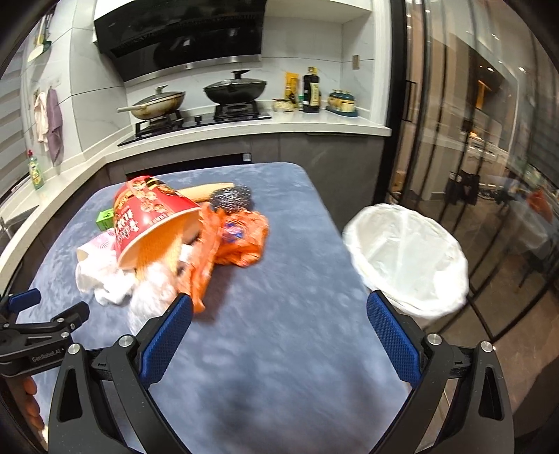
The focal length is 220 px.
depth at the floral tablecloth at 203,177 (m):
No floral tablecloth in view
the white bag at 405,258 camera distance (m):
0.46
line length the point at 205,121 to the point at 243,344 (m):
0.99
